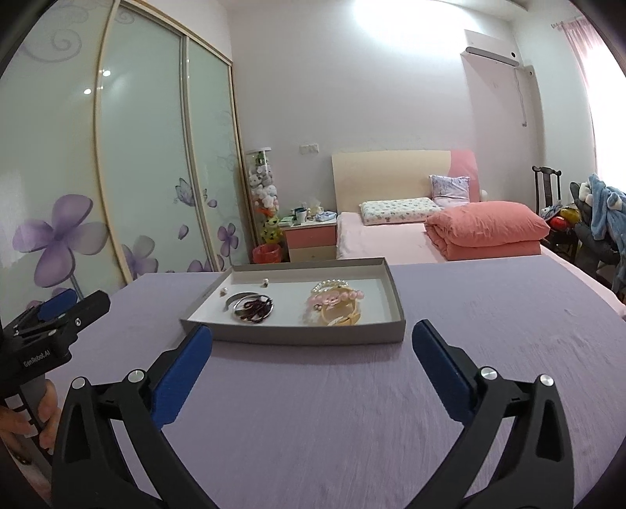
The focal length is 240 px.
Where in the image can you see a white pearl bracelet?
(329, 285)

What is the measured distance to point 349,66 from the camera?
1816mm

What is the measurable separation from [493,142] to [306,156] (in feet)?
6.736

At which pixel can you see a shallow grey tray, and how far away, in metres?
[297,332], 0.292 metres

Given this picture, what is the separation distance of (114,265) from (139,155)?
60.9 centimetres

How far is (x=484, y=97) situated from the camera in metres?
1.680

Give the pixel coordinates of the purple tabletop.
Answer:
(488,313)

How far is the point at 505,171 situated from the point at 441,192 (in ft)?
3.335

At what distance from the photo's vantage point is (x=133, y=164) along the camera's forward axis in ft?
3.075

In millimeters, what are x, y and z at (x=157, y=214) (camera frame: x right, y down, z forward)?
(-878, -223, 1157)

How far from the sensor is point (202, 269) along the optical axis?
158.8cm

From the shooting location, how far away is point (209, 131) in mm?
1655

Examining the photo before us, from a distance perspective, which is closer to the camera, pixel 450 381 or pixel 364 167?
pixel 450 381

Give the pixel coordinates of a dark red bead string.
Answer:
(253, 307)

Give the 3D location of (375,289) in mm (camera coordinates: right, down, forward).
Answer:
(111, 63, 414)

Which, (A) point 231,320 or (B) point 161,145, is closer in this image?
(A) point 231,320

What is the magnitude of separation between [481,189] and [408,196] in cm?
90.3

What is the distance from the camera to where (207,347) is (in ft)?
0.333

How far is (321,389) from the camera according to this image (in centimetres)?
23.3

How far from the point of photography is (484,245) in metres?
1.004

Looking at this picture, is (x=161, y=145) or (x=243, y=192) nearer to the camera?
(x=161, y=145)
